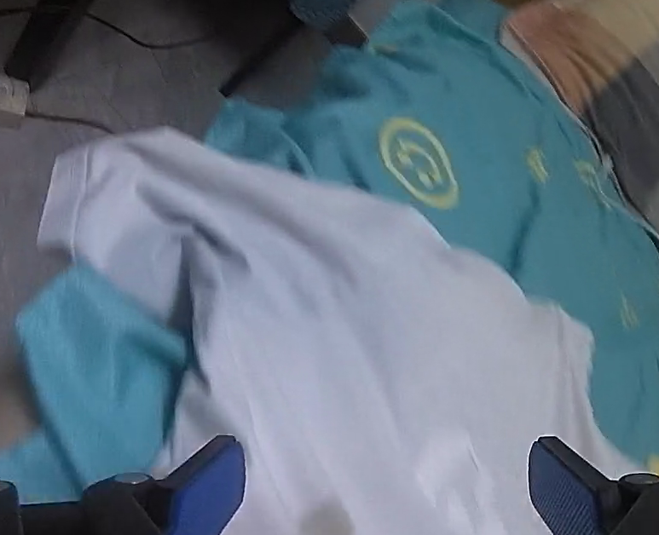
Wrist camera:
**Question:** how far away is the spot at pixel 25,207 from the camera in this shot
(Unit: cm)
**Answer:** 67.9 centimeters

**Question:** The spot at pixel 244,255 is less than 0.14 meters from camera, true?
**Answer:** no

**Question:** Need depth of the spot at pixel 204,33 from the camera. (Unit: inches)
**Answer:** 39.2 inches

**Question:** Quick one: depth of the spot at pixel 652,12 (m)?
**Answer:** 0.856 meters

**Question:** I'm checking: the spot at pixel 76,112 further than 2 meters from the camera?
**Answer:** no

